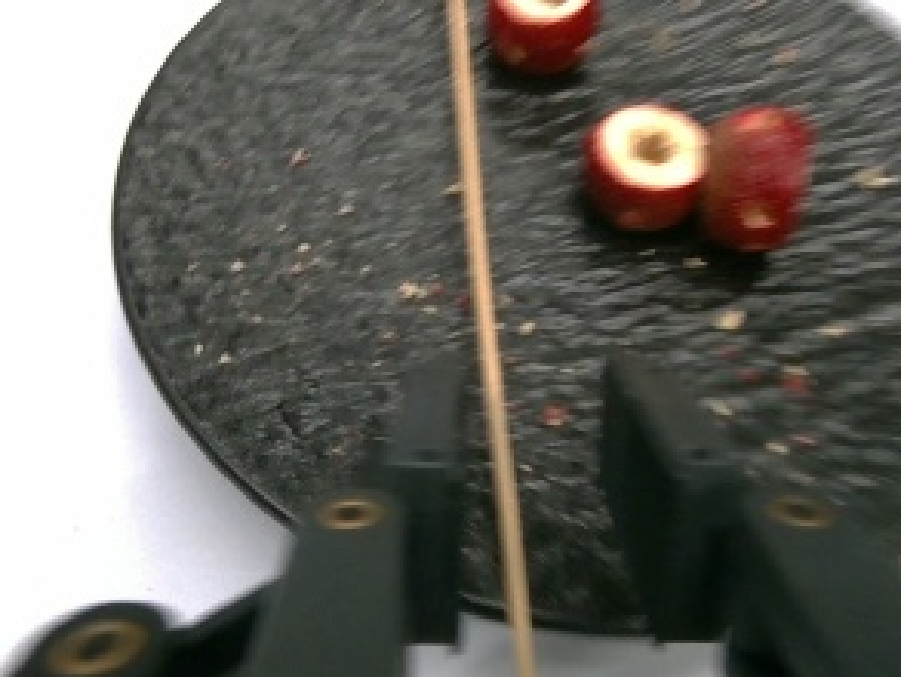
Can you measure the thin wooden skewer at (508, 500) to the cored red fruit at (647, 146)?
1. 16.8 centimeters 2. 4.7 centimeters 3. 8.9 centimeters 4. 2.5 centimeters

3

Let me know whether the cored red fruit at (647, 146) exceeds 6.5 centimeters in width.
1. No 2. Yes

1

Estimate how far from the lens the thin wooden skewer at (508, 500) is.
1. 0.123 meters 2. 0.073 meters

1

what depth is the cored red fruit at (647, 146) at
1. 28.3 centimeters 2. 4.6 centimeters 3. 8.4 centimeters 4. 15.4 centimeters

4

